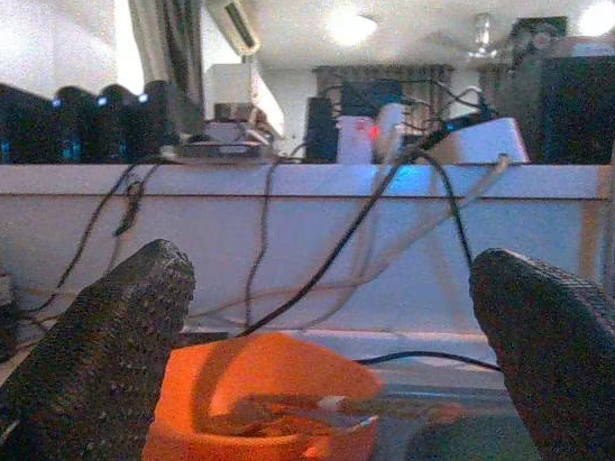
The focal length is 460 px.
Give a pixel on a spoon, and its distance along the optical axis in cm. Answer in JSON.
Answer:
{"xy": [301, 411], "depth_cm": 35.8}

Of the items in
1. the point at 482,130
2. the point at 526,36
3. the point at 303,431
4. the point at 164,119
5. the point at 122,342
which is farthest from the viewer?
the point at 526,36

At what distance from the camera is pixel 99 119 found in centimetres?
61.7

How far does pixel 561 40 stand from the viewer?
2.093 ft

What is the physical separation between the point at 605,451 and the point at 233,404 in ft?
1.30

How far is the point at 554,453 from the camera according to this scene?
0.239 feet

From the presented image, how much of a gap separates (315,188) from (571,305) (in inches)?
18.00

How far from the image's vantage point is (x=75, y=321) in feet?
0.22

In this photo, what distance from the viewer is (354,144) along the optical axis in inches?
22.79

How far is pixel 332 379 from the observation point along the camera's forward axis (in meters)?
0.41

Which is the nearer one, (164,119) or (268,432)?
(268,432)

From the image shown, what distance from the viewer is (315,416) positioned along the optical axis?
0.34 m

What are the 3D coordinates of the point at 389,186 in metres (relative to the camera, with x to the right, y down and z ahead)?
(0.093, -0.050, 0.518)

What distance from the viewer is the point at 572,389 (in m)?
0.07

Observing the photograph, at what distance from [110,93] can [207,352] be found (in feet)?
1.28

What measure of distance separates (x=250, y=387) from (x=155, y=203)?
0.26 metres

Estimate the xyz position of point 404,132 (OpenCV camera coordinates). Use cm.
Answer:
(11.4, -11.5, 53.7)

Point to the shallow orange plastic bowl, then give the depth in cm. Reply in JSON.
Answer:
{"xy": [257, 411], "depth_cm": 40.8}

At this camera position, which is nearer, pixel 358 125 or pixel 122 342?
pixel 122 342
